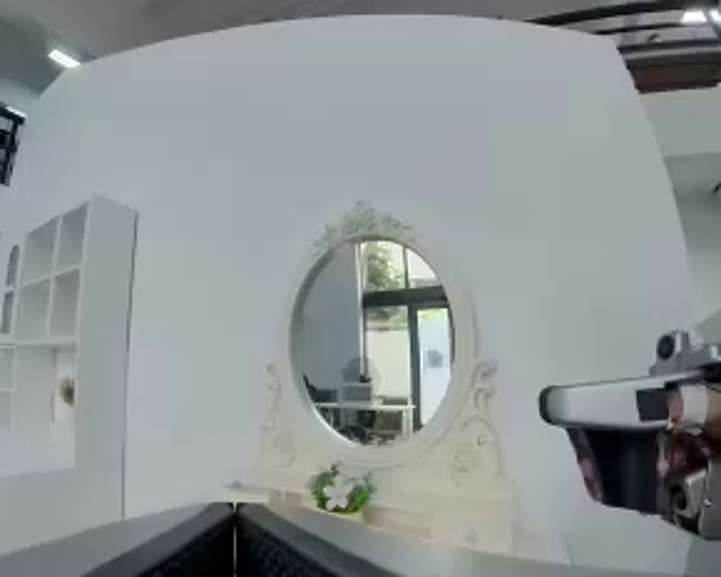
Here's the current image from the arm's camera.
What's the spatial distance between point (105,177) and point (309,8), in cm? Roughly is fine. Spell it out.
four hundred eighty-three centimetres
Point (309,8) vs point (244,150): is the first one nearer the camera? Write 1 for yes and 0 for no.
0
Give the depth of point (192,346) relative to the camera. [cm] Roughly is fine. Spell it out.
one hundred thirty centimetres
